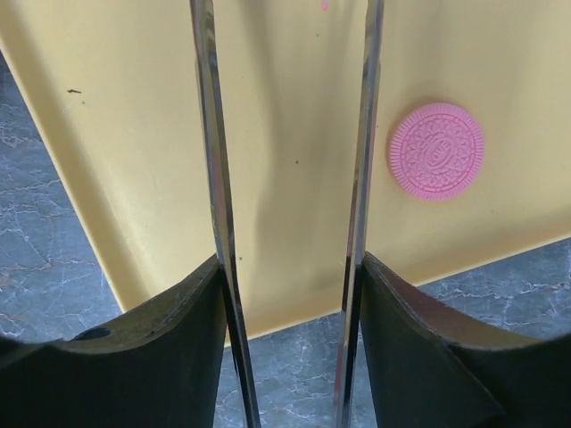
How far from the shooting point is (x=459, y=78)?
170 mm

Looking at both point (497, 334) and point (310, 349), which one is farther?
point (310, 349)

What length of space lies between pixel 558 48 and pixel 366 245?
4.91 inches

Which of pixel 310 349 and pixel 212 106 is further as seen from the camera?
pixel 310 349

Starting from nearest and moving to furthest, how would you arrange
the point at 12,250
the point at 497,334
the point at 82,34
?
the point at 497,334 < the point at 82,34 < the point at 12,250

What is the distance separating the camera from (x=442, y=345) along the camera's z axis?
62 millimetres

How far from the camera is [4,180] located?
0.585 ft

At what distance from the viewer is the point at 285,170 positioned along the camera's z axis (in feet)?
0.582

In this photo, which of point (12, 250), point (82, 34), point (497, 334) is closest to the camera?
point (497, 334)

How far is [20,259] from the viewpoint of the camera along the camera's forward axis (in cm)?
18.7

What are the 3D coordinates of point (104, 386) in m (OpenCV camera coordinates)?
(-0.025, 0.024, 0.054)

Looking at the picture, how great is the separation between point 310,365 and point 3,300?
0.156 metres

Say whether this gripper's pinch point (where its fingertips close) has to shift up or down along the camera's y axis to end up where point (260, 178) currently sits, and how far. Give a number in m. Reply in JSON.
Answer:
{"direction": "up", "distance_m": 0.034}

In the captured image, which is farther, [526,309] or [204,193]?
[526,309]

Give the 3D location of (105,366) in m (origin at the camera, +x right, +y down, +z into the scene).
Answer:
(-0.025, 0.021, 0.053)

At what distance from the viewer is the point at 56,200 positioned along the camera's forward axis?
7.13 inches

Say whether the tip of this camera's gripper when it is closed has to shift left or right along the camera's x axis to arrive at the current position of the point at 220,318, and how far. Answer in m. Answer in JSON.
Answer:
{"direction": "left", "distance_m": 0.024}

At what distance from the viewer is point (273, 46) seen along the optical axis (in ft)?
0.543

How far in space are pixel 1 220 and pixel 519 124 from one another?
247 millimetres

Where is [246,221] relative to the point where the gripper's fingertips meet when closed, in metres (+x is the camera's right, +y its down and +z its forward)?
(-0.021, -0.014, 0.033)

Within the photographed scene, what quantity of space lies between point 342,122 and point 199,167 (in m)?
0.068

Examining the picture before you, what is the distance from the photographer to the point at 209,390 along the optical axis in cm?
11.1

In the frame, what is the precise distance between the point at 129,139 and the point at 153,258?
5.6 centimetres

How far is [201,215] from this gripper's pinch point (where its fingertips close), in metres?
0.056

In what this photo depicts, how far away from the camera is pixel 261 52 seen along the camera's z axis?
0.166 meters

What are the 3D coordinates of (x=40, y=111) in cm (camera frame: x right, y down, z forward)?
(-10.3, -4.3, 16.4)

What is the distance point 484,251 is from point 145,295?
0.545 ft
